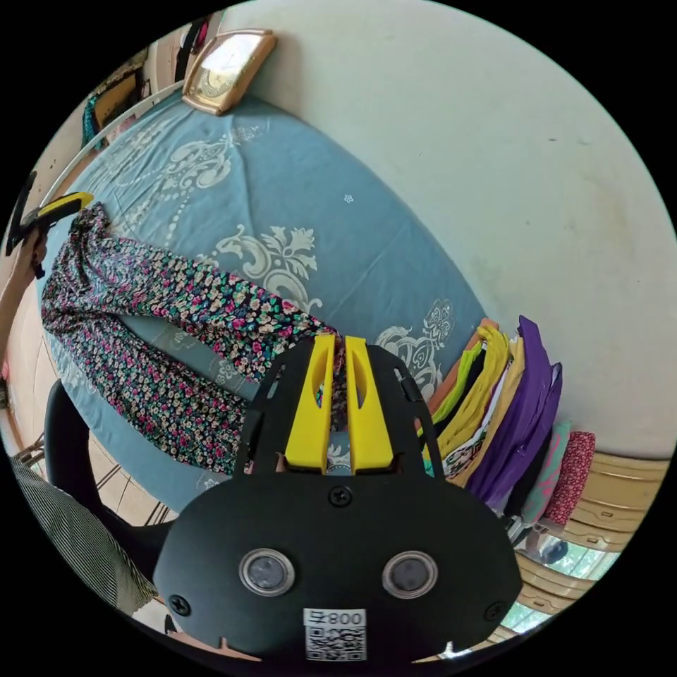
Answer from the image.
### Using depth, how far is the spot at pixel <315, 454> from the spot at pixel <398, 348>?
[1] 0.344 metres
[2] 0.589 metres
1

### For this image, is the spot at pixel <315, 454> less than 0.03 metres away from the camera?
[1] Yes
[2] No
2

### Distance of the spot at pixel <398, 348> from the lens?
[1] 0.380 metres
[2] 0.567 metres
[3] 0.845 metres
1

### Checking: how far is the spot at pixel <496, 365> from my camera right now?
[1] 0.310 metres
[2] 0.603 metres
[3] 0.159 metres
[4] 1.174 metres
1

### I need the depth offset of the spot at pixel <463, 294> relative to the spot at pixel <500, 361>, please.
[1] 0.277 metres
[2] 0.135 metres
2

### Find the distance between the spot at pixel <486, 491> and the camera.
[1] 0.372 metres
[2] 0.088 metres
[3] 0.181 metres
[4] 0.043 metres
3

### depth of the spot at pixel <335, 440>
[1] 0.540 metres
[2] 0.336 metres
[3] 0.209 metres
2

